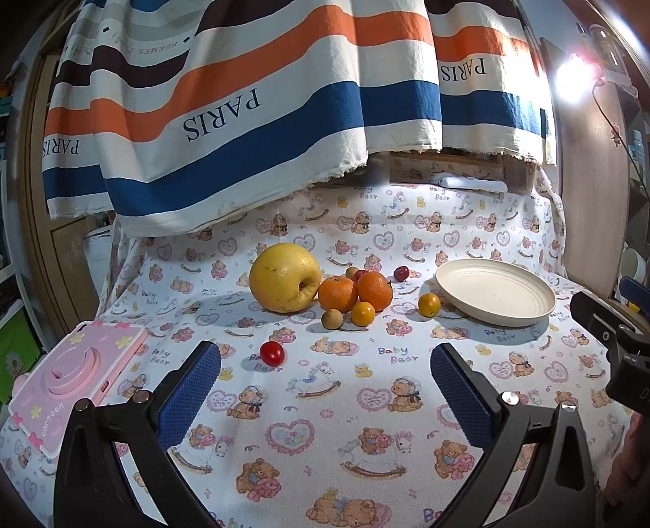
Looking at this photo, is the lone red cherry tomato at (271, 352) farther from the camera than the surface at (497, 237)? no
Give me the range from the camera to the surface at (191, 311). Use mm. 330 millimetres
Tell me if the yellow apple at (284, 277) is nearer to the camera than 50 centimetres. yes
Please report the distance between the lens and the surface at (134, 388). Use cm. 18.4 centimetres
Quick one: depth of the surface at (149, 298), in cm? 38.0 centimetres
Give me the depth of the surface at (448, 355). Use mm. 90 millimetres
